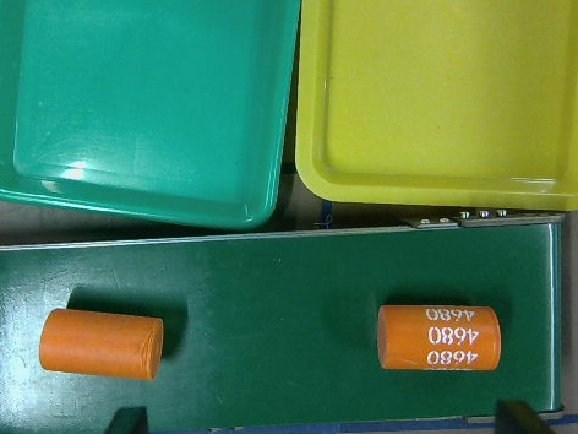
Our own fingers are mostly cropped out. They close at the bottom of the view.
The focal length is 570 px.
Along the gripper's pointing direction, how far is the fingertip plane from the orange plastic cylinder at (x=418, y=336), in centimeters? 24 cm
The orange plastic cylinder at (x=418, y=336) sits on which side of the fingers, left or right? Right
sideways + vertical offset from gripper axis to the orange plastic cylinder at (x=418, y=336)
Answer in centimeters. Right 9 cm, down 6 cm
